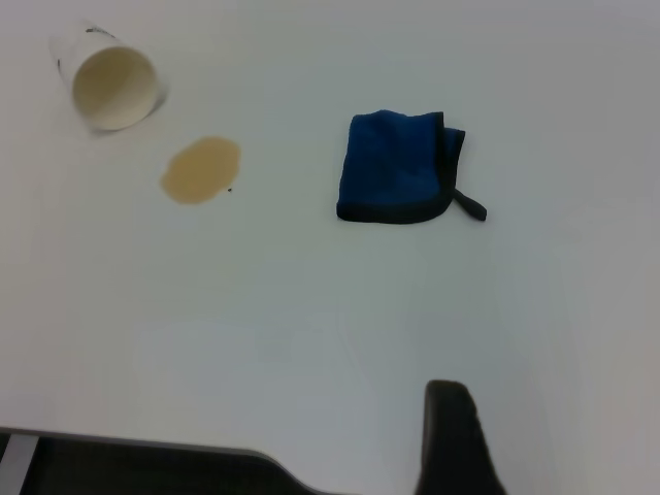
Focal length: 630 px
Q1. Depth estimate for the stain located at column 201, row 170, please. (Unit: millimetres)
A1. Maybe 623 mm.

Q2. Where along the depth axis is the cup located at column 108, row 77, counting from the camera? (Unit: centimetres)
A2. Roughly 63.7 cm from the viewpoint.

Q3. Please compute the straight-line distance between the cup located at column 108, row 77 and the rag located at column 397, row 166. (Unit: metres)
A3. I get 0.305 m.

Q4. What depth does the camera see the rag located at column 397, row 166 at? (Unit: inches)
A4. About 23.3 in from the camera.

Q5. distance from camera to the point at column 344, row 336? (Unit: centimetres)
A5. The depth is 51.4 cm.

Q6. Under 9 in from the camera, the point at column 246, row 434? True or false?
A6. False.

